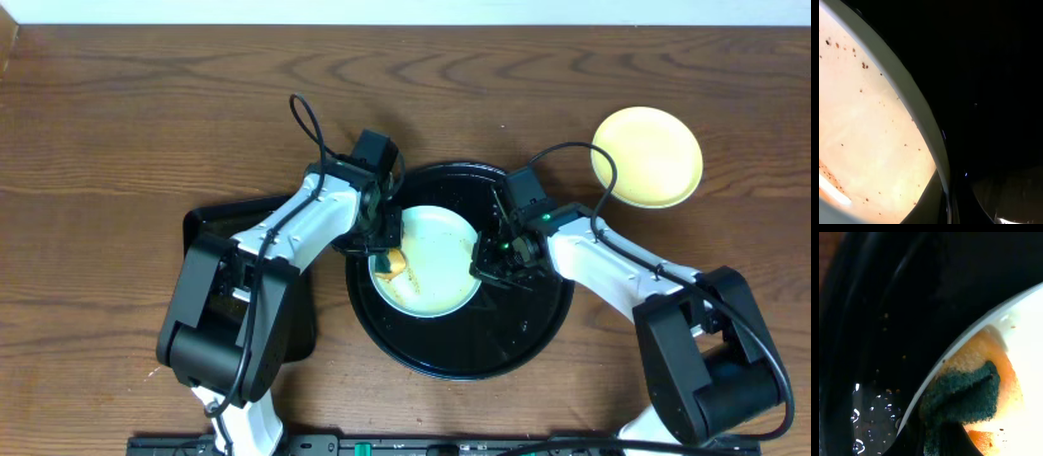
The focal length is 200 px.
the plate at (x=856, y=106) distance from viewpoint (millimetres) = 107
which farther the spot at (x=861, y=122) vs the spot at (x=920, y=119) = spot at (x=861, y=122)
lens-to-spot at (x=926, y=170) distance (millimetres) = 105
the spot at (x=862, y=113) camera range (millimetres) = 107
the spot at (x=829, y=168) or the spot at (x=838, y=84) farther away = spot at (x=829, y=168)
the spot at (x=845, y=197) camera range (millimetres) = 164
